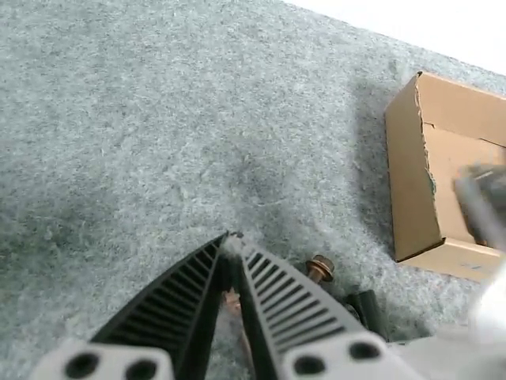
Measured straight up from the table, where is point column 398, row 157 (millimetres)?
approximately 15 millimeters

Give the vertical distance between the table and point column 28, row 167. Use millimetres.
approximately 0 millimeters

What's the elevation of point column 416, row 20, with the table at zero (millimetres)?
approximately 25 millimeters

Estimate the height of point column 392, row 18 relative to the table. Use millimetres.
approximately 19 millimeters

